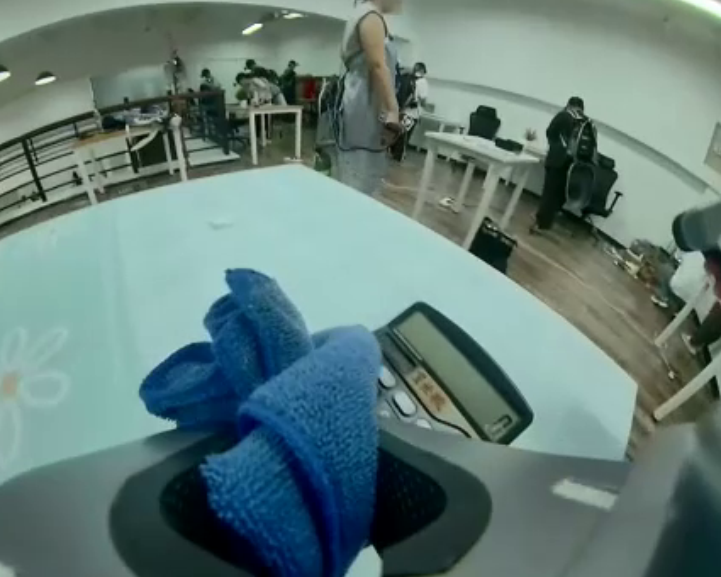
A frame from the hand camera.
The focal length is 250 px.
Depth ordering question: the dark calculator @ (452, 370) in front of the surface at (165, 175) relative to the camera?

yes

